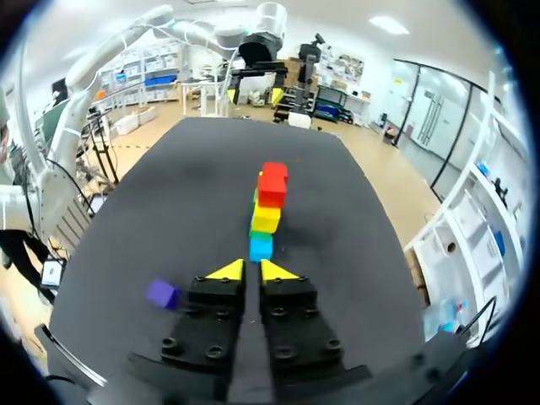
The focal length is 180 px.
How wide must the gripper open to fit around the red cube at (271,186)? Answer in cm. Approximately 3.3 centimetres.
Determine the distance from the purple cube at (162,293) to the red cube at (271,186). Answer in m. 0.190 metres
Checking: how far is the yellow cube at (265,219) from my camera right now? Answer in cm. About 21.9 centimetres from the camera.
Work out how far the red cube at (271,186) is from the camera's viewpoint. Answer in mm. The depth is 207 millimetres.
